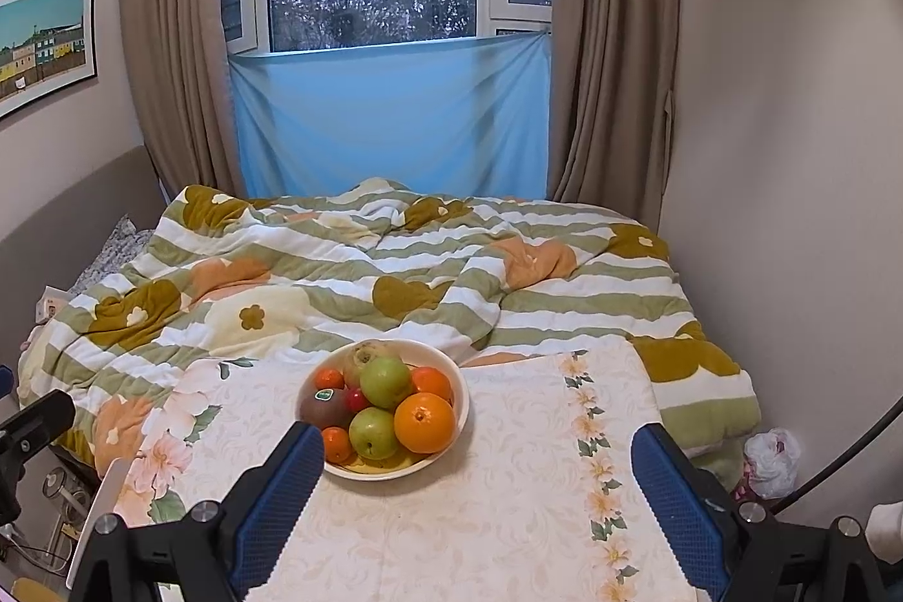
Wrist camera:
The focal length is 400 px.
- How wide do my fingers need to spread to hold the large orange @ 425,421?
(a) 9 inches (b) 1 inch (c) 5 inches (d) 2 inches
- d
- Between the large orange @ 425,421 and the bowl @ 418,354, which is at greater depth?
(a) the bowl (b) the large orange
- a
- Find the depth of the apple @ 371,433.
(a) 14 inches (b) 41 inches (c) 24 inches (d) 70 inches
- a
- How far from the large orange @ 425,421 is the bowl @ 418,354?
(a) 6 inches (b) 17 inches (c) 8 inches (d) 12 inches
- a
